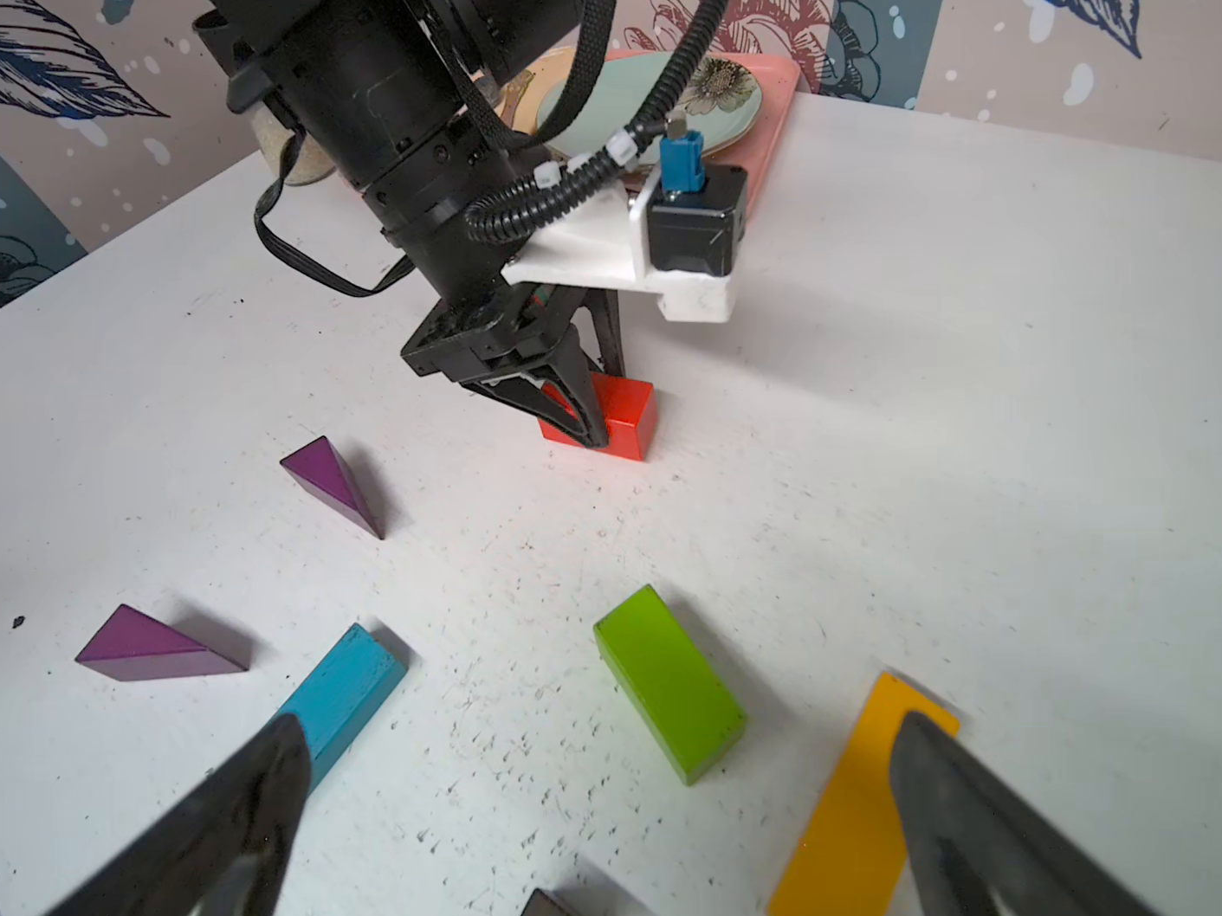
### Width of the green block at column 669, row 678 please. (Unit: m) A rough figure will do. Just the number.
0.03

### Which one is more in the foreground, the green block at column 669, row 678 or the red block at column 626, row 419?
green block

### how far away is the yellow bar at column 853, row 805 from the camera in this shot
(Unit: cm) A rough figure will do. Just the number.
20

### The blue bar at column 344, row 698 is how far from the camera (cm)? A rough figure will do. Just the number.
25

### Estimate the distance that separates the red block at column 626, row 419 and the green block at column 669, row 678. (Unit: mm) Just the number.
115

